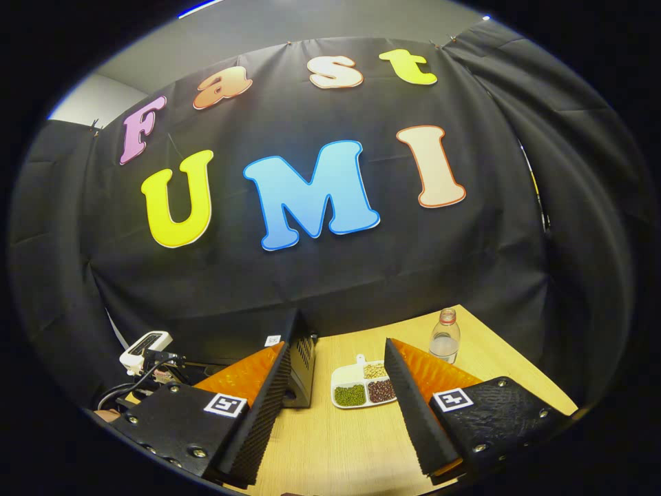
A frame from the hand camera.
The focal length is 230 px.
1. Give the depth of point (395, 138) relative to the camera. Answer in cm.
It's roughly 54.5 cm from the lens.
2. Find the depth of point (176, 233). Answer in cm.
Estimated at 56.8 cm.
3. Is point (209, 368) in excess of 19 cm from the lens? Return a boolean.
true
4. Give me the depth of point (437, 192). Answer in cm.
That's 57.3 cm.
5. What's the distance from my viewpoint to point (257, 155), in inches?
Its depth is about 21.4 in.
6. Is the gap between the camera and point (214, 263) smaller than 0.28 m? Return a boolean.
false
